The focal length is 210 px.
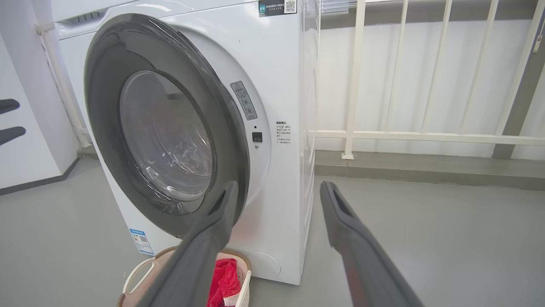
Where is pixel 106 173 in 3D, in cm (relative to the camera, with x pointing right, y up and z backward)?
(-48.1, -6.6, -60.4)

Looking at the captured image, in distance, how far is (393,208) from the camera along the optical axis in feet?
2.986

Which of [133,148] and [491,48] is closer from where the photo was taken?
[133,148]

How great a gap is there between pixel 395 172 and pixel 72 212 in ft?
5.639

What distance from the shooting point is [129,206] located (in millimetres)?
639

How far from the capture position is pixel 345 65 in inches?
44.67

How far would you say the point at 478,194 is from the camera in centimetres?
94.8

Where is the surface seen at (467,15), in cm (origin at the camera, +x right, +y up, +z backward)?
(93.5, 64.1, -93.4)

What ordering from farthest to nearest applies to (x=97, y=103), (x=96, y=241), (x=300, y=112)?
1. (x=96, y=241)
2. (x=97, y=103)
3. (x=300, y=112)

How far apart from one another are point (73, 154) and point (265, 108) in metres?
1.760

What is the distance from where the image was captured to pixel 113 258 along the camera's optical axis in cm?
73.8

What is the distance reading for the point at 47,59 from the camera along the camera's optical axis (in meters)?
1.359

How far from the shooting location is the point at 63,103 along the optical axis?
144.0 cm

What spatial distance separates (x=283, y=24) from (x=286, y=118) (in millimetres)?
161

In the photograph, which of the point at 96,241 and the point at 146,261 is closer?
the point at 146,261

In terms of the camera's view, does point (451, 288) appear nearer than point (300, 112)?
No

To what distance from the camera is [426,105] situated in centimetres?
108.7

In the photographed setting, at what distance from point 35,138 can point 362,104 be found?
1.963 meters

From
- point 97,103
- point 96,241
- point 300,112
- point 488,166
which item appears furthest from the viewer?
point 488,166

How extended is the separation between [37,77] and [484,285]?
237.4 cm

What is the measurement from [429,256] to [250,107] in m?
0.739

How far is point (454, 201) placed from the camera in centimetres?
92.0

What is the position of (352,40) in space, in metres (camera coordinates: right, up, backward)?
(0.429, 0.579, -1.086)
